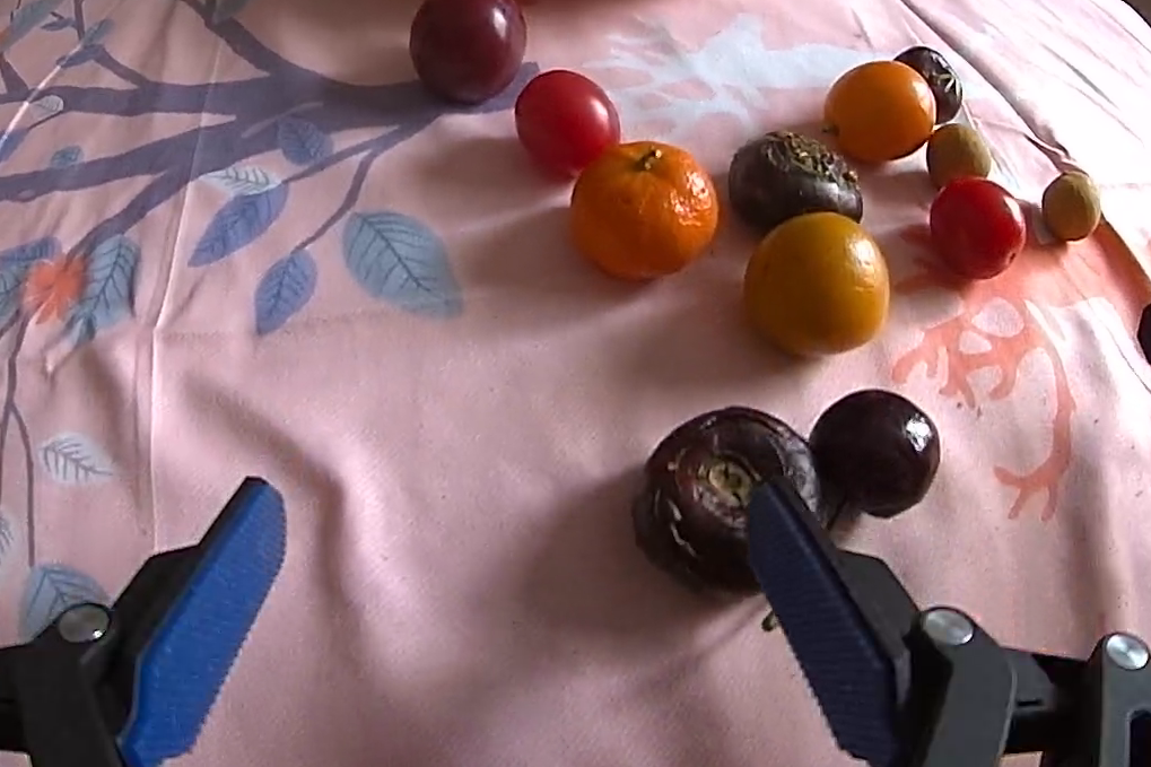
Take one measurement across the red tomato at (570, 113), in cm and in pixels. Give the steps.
True span: about 2.8 cm
Opposite edges: (526, 149), (601, 90)
Span in the image = sqrt((601 - 526)^2 + (149 - 90)^2) = 95 px
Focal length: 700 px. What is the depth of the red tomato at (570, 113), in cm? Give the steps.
Distance from the camera = focal length * true span / span in the image = 700 * 2.8 / 95 = 20.6 cm
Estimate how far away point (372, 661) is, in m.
0.126
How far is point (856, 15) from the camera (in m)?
0.274
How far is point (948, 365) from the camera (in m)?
0.168
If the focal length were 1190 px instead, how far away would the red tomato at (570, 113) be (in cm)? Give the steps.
Distance from the camera = focal length * true span / span in the image = 1190 * 2.8 / 95 = 35.1 cm
